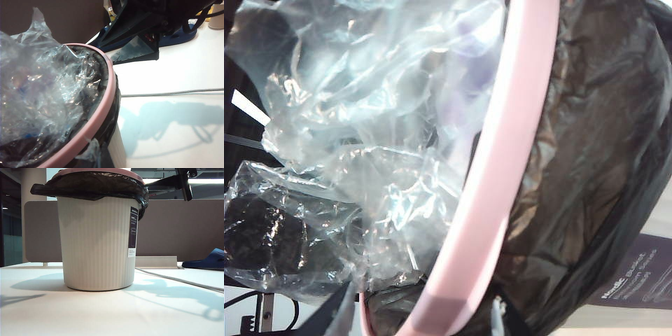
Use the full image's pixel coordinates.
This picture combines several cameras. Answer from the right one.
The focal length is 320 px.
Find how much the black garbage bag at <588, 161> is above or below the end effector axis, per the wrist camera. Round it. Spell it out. up three centimetres
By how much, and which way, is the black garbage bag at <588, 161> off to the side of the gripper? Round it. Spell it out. right five centimetres
